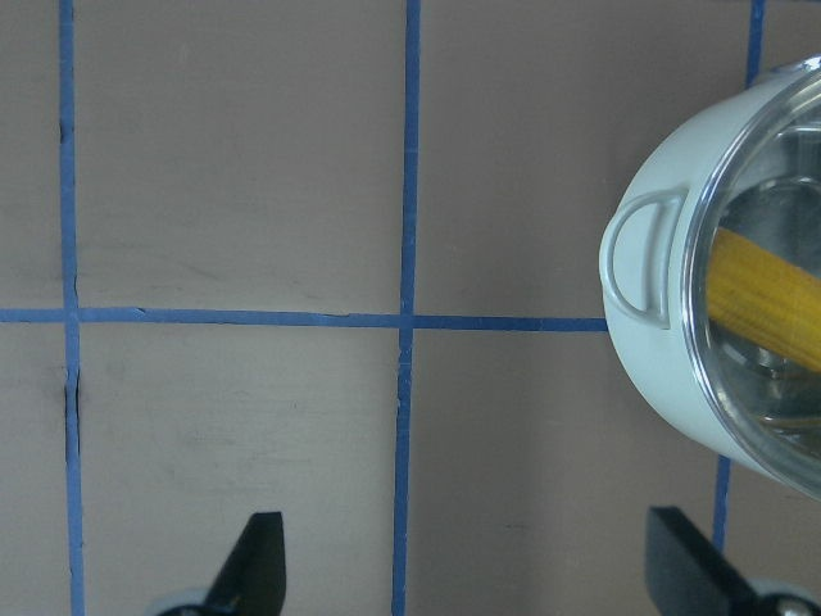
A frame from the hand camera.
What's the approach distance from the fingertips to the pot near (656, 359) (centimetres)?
I'd say 17.6 centimetres.
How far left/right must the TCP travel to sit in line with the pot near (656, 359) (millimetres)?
My estimate is 124 millimetres right.
